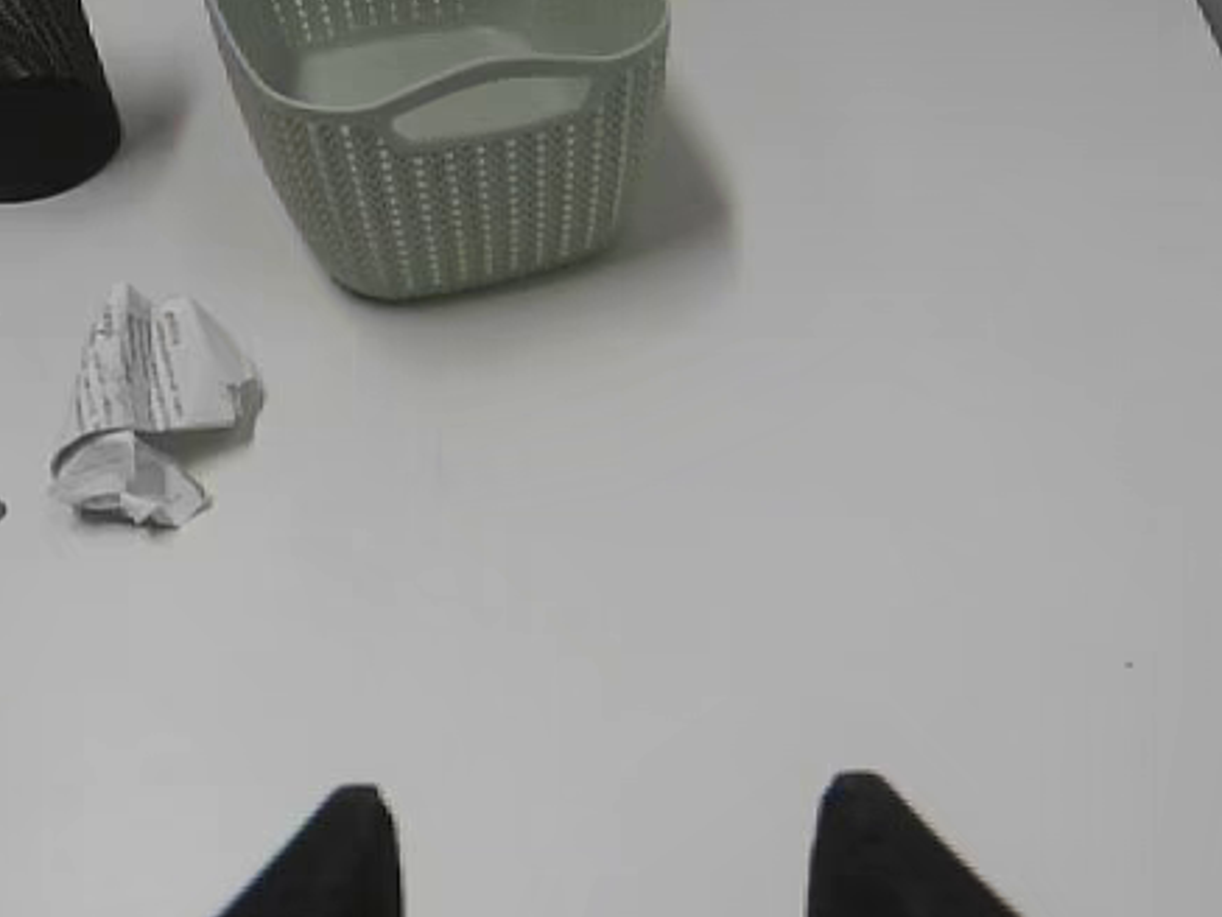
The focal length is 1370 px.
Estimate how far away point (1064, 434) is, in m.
0.462
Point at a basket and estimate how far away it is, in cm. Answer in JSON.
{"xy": [448, 132], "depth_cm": 48.5}
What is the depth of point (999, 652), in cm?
40.9
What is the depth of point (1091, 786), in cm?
38.2
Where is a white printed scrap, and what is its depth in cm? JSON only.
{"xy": [163, 373], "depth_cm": 45.1}
